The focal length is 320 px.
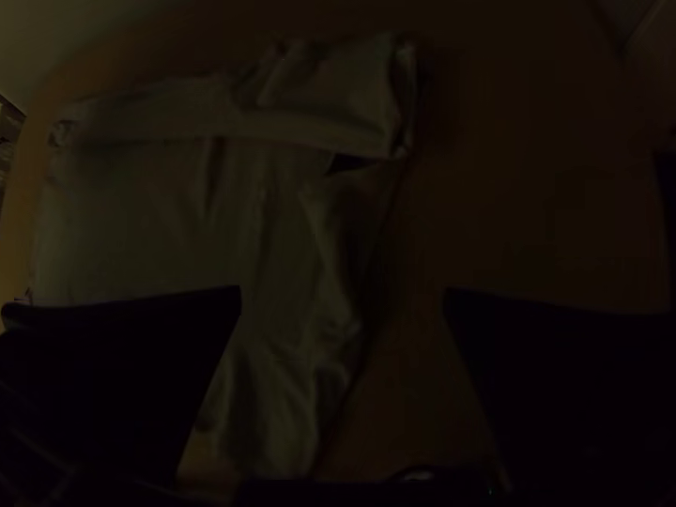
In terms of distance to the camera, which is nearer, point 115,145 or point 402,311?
point 402,311

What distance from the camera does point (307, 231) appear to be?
0.295 m

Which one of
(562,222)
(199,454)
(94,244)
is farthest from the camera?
(94,244)

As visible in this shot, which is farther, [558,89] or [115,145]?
[115,145]

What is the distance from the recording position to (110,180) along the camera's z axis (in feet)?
1.165

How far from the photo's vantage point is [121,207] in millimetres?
344

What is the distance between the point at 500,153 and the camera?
27.0cm

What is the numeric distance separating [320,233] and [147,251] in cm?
21.5

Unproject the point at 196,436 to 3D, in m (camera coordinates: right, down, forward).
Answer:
(-0.155, 0.209, 0.294)

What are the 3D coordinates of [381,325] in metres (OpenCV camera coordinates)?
(0.037, 0.063, 0.275)

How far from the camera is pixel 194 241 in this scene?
1.041 ft

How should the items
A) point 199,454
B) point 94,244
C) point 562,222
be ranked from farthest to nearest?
point 94,244 → point 199,454 → point 562,222

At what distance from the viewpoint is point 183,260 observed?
0.317m

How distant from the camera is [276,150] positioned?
12.18 inches

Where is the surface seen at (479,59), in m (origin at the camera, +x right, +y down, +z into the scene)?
(0.156, -0.208, 0.281)

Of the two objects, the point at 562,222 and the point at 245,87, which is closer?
the point at 562,222

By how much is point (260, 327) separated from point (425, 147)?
0.754 ft

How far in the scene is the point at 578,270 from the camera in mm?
245

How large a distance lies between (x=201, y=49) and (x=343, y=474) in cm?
54.4

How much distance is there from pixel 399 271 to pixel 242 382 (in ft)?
0.602

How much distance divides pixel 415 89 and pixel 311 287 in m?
0.208

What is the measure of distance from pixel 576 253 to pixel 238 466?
1.321ft

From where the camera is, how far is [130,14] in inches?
15.94
